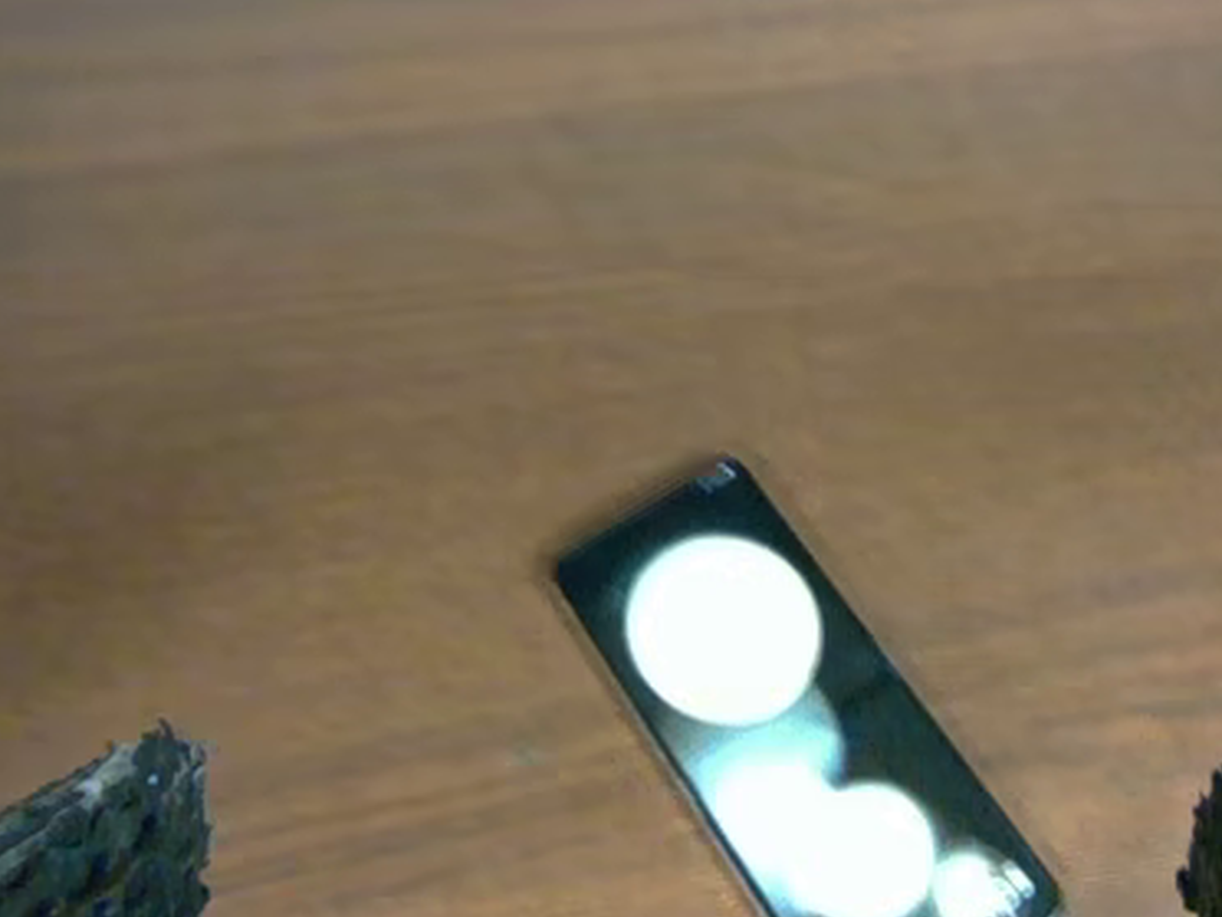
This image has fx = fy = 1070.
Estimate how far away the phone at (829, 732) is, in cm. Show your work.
True size ≈ 7.1 cm
Endpoints: (705, 823), (902, 680)
Size in pixels = √((902 - 705)² + (823 - 680)²) = 243 px
Distance = focal length · true size / size in pixels = 1070 · 7.1 / 243 = 31.3 cm
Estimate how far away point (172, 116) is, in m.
0.416
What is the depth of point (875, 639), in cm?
32.7
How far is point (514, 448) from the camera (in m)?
0.353
